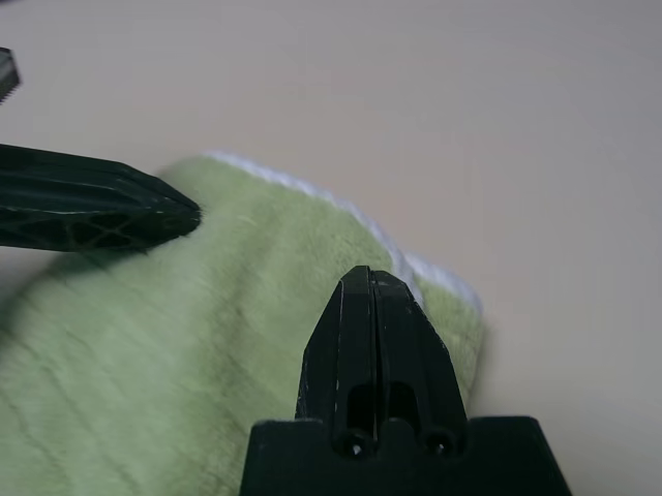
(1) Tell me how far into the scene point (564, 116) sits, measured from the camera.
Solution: 29.6 cm from the camera.
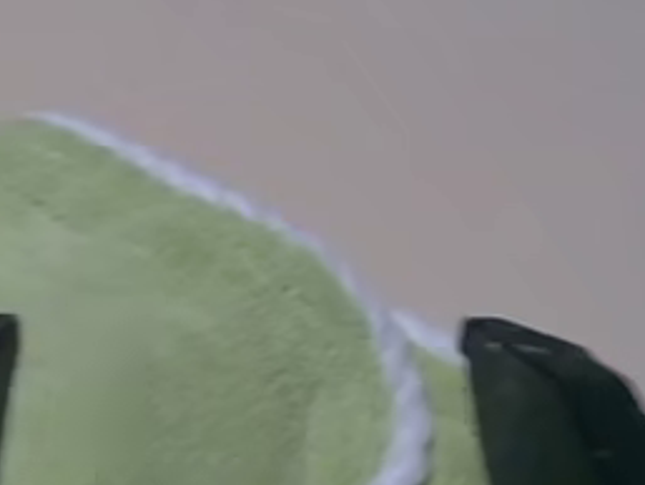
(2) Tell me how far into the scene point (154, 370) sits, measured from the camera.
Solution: 21.1 cm from the camera.
